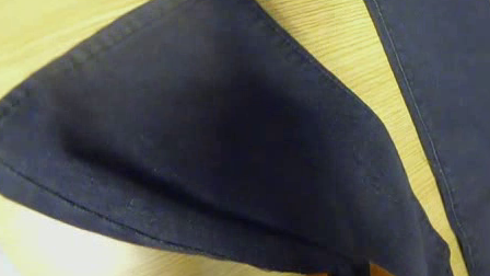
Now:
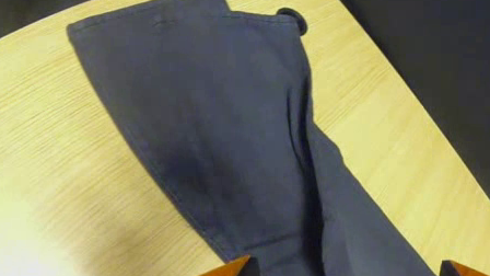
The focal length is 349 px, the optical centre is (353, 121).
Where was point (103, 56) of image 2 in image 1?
out of view
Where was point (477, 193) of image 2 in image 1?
out of view
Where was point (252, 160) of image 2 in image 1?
[487, 107]
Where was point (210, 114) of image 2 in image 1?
[461, 51]
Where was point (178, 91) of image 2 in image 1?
[438, 20]
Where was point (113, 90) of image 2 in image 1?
out of view
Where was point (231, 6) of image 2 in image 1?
out of view
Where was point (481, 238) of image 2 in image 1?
out of view
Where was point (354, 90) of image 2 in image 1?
out of view
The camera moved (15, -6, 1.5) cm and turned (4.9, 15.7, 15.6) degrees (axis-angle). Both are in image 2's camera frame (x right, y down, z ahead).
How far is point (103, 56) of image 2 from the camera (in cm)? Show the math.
Match in image 1: out of view, so can't triangulate
Estimated depth ~ 29.5 cm
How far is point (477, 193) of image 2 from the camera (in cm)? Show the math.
Match in image 1: out of view, so can't triangulate
Estimated depth ~ 68.4 cm
